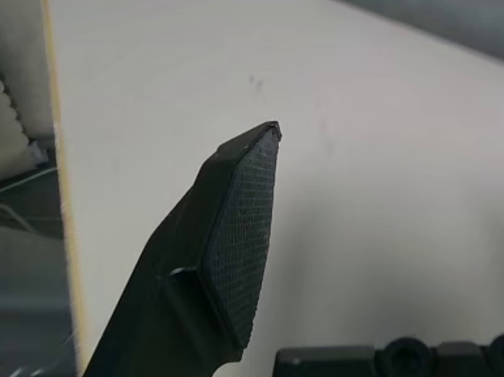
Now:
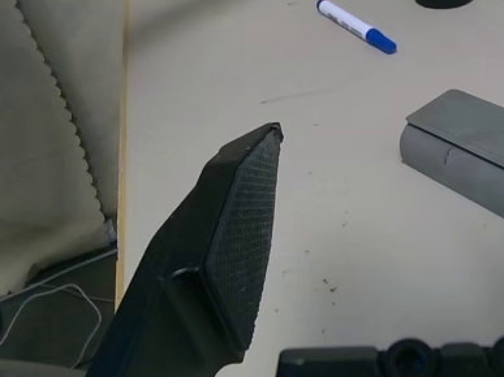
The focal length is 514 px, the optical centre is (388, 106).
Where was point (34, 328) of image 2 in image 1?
out of view
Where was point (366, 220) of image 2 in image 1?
[290, 39]
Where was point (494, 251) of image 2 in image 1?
[404, 53]
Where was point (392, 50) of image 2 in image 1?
out of view
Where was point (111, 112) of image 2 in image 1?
[24, 26]
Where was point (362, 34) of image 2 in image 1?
out of view
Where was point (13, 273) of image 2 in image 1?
out of view
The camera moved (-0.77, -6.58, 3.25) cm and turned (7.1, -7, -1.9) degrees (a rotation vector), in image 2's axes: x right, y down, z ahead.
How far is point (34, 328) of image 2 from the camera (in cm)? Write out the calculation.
In image 1: out of view, so can't triangulate
Estimated depth ≈ 109.5 cm
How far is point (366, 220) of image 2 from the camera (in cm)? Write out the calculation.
In image 1: (290, 39)
Lens distortion: small
Without the rotation = (290, 39) rotated by (-7.1, 7, 1.9) degrees = (356, 102)
Parallax in y = 102 − 220 = -118 px
Pixels from centre = 102 − 106 = -4 px
Depth = (focal length × move down − pixels from centre × move ahead) / parallax = (514 × (-6.58) − (-4) × 3.25) / (-118) = (-3382.12 − (-13)) / (-118) = -3369.12 / (-118) = 28.6 cm
